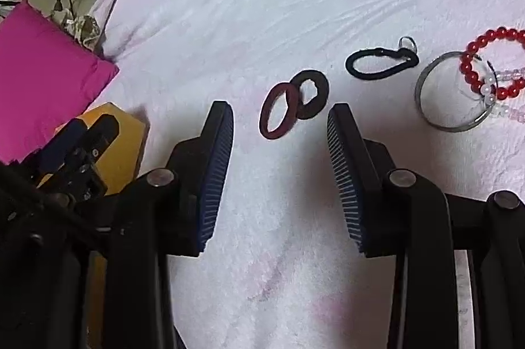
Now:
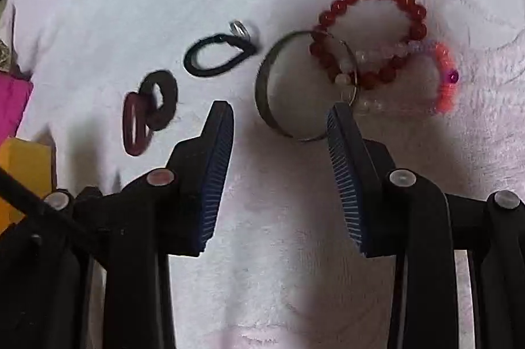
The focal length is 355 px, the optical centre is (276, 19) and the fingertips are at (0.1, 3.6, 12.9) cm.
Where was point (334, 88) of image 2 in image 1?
[477, 96]
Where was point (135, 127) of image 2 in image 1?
[284, 113]
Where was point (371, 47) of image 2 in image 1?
[503, 70]
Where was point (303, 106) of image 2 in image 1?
[449, 107]
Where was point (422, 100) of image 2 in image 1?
out of view
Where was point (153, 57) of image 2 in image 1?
[304, 59]
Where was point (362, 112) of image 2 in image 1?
[496, 115]
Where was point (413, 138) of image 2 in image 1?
out of view
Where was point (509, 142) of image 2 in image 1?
out of view
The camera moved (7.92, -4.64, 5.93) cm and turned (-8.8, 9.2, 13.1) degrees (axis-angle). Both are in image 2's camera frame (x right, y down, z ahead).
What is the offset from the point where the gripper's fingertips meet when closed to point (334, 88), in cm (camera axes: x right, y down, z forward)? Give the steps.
In image 1: (477, 96)
Lens distortion: large, but it mostly cancels out here
Without the rotation = (477, 96) rotated by (8.8, -9.2, -13.1) degrees = (411, 0)
Disparity in y = 0 - 88 = -88 px
Pixels from centre = 0 - 19 = -19 px
Depth = (focal length * move down - pixels from centre * move ahead) / disparity = (355 * (-4.64) - (-19) * 5.93) / (-88) = (-1647.2 - (-112.67)) / (-88) = -1534.53 / (-88) = 17.4 cm
Right of the camera = (x - centre x) * depth / focal length = (334 - 276) * 17.4 / 355 = 2.8 cm
Down from the camera = (y - centre y) * depth / focal length = (88 - 19) * 17.4 / 355 = 3.4 cm
From the fingertips = (right, down, depth) - fingertips = (2.8, 3.4, 17.4) - (0.1, 3.6, 12.9) = (2.7, -0.2, 4.5) cm
Between the fingers? no
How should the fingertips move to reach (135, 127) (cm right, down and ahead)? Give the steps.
In image 1: (284, 113)
Lens distortion: too large to triangulate
Depth ~ 26.4 cm
Right of the camera ~ -11.5 cm
Down from the camera ~ 8.8 cm
From the fingertips = (right, down, depth) - fingertips = (-11.5, 8.8, 26.4) - (0.1, 3.6, 12.9) = (-11.6, 5.2, 13.5) cm
Between the fingers? no
